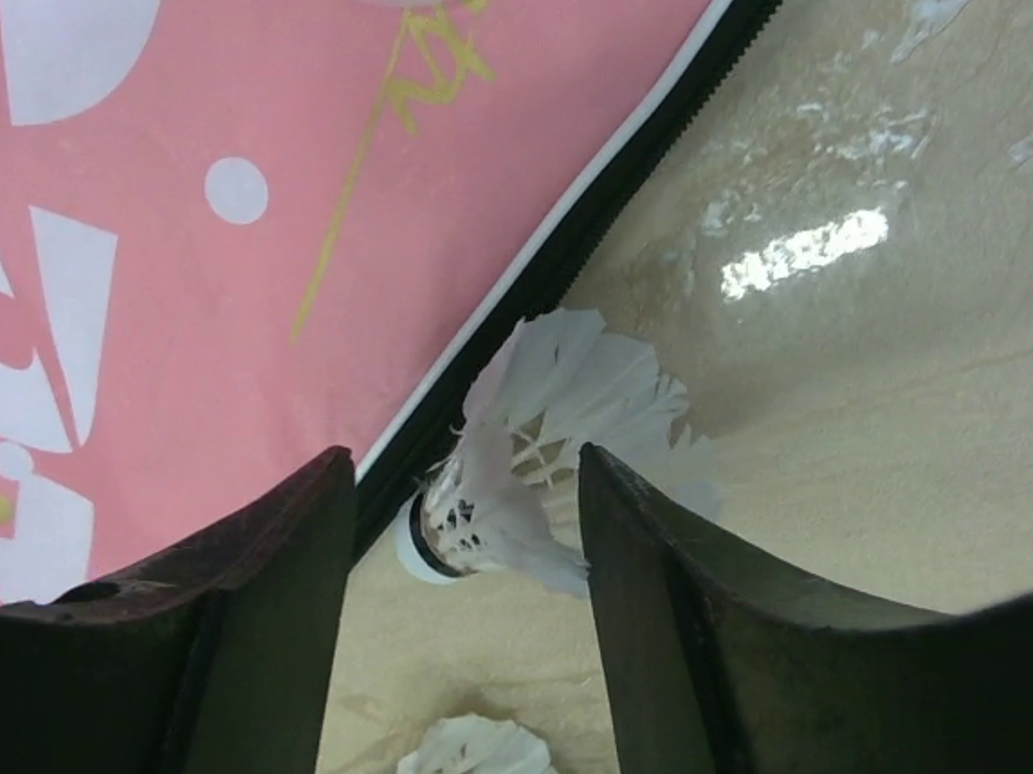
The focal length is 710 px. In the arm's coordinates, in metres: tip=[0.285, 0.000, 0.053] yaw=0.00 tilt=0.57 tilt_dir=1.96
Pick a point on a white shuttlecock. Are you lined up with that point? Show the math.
White shuttlecock: at (469, 756)
Going straight down, the gripper lands at: (479, 433)
Error right in the picture ≈ -0.010 m
Error up in the picture ≈ -0.136 m
Picture right, in the arm's axes = (cos(yaw), sin(yaw)) = (cos(0.00), sin(0.00)) = (1.000, 0.000)
Picture up, in the arm's axes = (-sin(yaw), cos(yaw)) = (0.000, 1.000)
Move = error right * picture right + error up * picture up = -0.010 * (1.000, 0.000) + (-0.136) * (0.000, 1.000) = (-0.010, -0.136) m
New position = tip + move = (0.285, 0.000) + (-0.010, -0.136) = (0.275, -0.136) m
Distance to move = sqrt((-0.010)^2 + (-0.136)^2) = 0.136 m
Lined up (within 0.02 m)? 0.136 >= 0.02, so no
